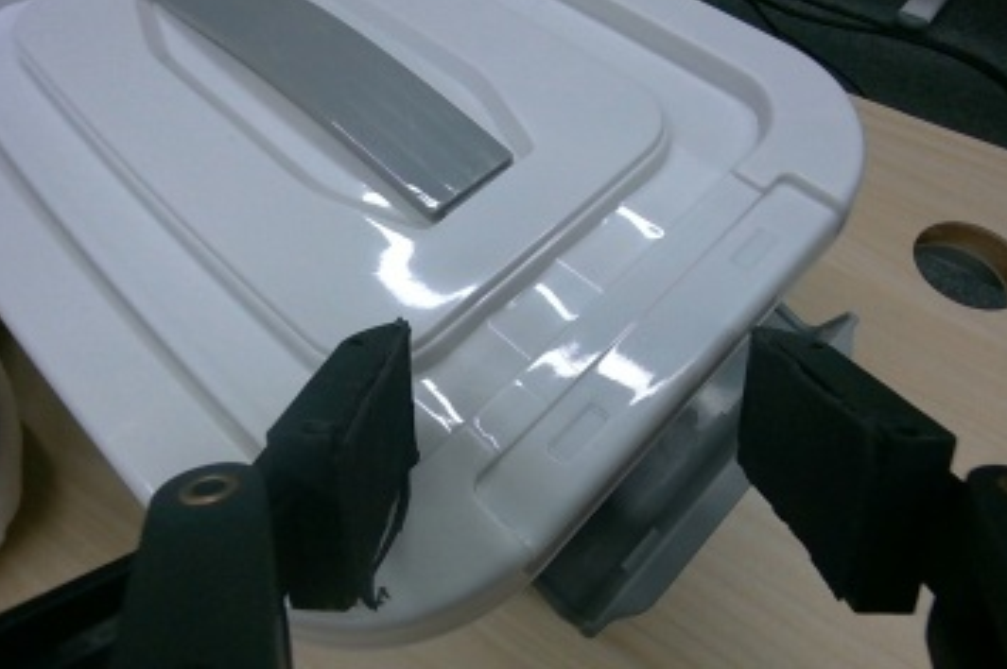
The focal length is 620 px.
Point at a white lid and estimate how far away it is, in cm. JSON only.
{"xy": [182, 242], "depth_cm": 16.2}
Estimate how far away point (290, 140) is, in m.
0.18
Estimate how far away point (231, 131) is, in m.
0.18
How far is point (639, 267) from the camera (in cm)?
14.2
